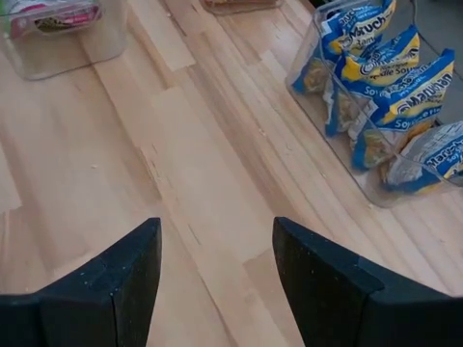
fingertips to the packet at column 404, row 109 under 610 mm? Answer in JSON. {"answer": true}
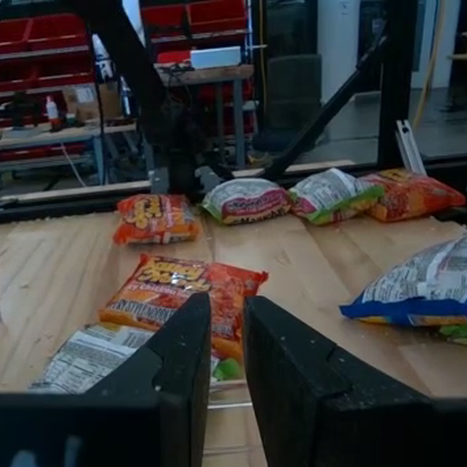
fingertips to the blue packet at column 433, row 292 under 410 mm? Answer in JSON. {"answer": true}
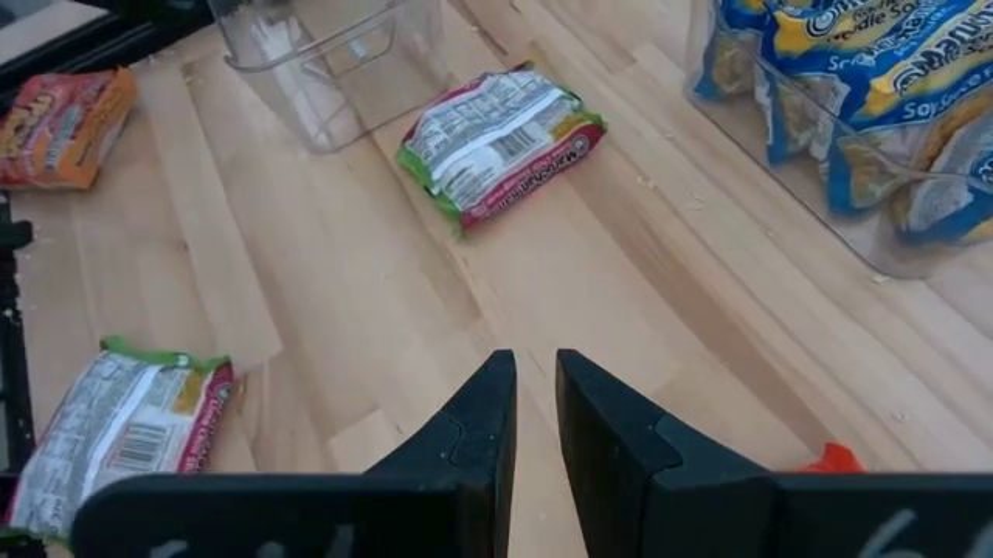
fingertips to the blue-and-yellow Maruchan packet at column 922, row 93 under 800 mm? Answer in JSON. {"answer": true}
